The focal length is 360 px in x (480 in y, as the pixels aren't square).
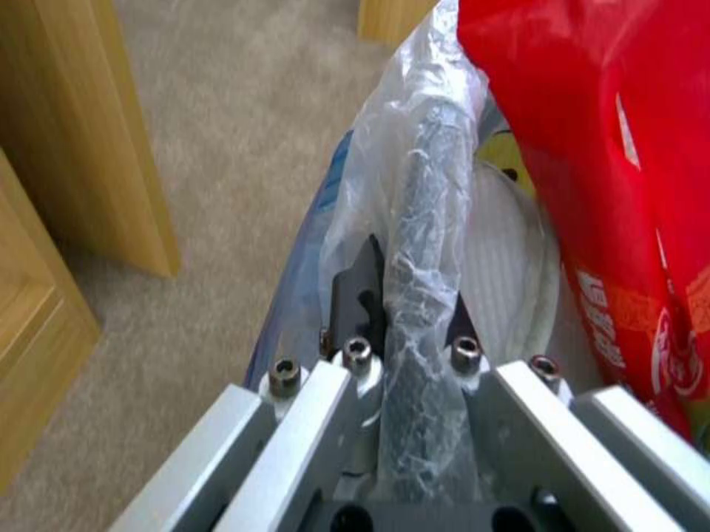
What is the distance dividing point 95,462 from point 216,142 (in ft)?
1.396

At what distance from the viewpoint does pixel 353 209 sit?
0.121 meters

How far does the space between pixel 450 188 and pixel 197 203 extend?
0.555m

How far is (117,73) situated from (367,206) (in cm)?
33.9

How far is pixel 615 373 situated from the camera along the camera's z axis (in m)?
0.143

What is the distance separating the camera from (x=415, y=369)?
89 millimetres

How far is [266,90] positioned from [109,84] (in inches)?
17.41

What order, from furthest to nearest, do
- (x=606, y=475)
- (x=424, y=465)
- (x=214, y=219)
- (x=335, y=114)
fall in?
(x=335, y=114), (x=214, y=219), (x=424, y=465), (x=606, y=475)

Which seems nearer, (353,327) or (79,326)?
(353,327)

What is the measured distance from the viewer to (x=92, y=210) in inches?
17.95

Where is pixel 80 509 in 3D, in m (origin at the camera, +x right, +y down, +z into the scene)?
(-0.271, 0.182, 0.356)

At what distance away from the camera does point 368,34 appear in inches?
35.91

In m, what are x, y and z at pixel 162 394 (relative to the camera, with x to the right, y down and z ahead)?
(-0.225, 0.113, 0.425)

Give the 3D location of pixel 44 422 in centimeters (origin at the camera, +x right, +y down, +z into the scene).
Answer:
(-33.1, 12.5, 38.3)

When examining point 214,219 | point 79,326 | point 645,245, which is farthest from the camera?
point 214,219

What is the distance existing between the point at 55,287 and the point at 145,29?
2.077 feet

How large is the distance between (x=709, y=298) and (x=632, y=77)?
0.212ft

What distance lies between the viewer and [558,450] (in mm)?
64

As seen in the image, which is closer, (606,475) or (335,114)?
(606,475)

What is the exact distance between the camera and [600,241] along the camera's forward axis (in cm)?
11.8

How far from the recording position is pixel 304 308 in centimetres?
12.6

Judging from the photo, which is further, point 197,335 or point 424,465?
point 197,335

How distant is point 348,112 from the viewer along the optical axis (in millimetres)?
754
